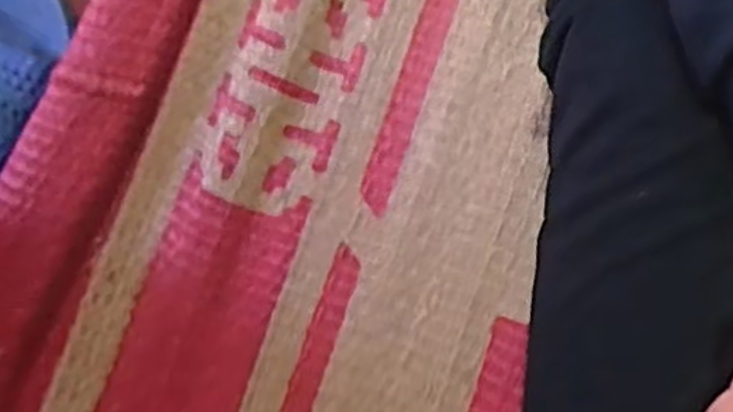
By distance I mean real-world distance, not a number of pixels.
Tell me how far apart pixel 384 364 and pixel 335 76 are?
16.6cm

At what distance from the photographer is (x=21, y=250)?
20.01 inches

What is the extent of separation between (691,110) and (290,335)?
0.886 ft

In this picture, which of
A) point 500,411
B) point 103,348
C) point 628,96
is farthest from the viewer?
point 103,348

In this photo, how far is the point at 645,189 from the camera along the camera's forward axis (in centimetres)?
36.4

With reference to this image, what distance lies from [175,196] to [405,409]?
0.180m

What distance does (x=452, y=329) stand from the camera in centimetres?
49.2

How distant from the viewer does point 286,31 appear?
50.2 centimetres

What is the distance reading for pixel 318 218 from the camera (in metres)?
0.512

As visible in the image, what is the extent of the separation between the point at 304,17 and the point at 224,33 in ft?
0.169

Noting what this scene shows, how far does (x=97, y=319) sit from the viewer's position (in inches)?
21.19

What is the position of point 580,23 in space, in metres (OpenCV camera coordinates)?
(0.097, -0.083, 0.381)

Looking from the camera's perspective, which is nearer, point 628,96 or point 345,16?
point 628,96

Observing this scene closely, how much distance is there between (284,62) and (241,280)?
126mm

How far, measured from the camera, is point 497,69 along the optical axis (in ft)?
1.609

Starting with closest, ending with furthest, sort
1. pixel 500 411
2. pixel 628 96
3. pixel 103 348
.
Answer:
pixel 628 96
pixel 500 411
pixel 103 348

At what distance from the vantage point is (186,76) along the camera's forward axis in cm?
52.6

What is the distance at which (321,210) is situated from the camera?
511mm

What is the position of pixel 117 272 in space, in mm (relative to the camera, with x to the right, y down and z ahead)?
(-140, 37, 535)

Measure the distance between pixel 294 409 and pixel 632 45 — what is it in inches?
11.34

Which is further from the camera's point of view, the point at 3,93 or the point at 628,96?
the point at 3,93

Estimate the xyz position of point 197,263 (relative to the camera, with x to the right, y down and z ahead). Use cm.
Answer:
(-9.2, 3.1, 51.5)

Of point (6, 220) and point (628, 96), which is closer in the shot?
point (628, 96)
